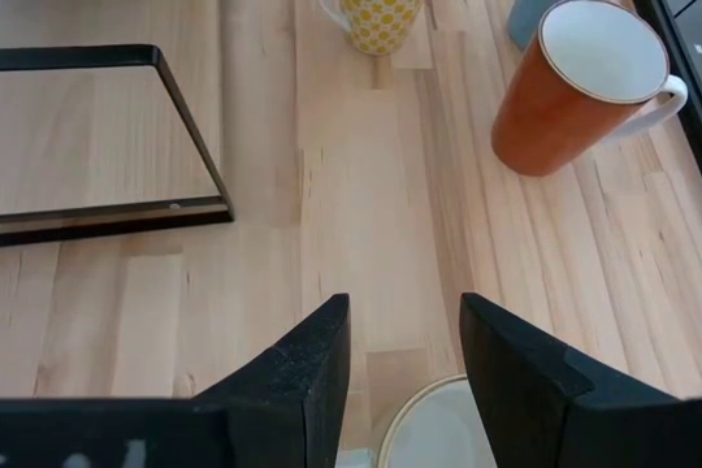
Operator: Starting at the yellow-dotted mug near (x=377, y=20) and applying the offset to the reddish-brown mug near (x=594, y=69) twice, on which side of the reddish-brown mug near (x=594, y=69) do you land, right or left?
Robot: right
Operator: Does moving the reddish-brown mug near (x=594, y=69) to the image centre require decreasing its x-coordinate?
Robot: yes
